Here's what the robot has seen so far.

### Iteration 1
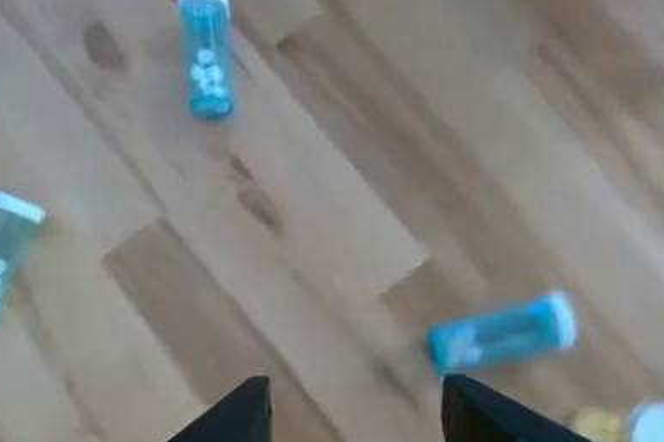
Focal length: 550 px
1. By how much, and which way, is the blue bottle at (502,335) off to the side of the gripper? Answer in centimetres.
right: 7.6

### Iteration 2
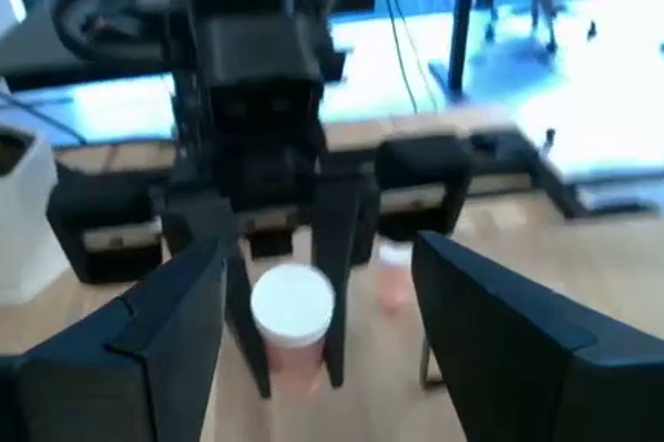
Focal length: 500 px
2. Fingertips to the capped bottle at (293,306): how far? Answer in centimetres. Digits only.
5.8

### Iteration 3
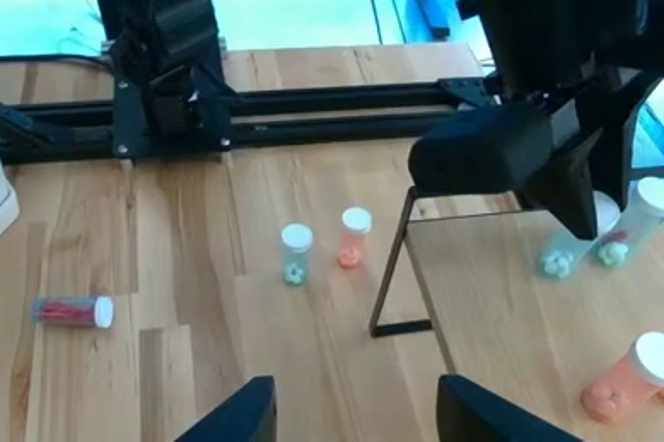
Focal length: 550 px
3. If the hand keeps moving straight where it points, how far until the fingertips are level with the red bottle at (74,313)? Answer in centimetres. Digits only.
34.1

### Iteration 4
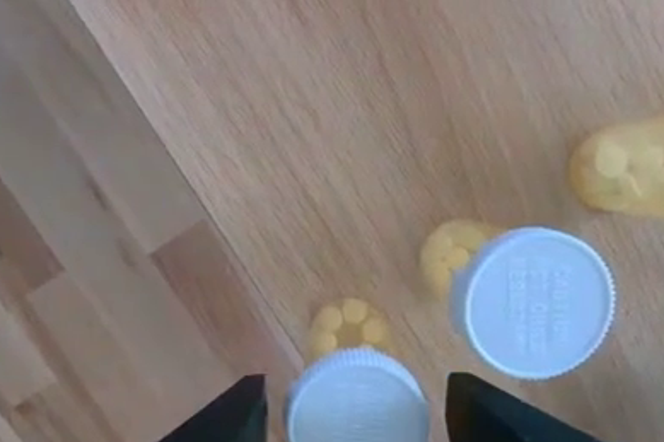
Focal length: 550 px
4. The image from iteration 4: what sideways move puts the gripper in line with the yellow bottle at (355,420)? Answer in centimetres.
left: 0.3
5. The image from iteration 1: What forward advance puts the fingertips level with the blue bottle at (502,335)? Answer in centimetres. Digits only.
13.8
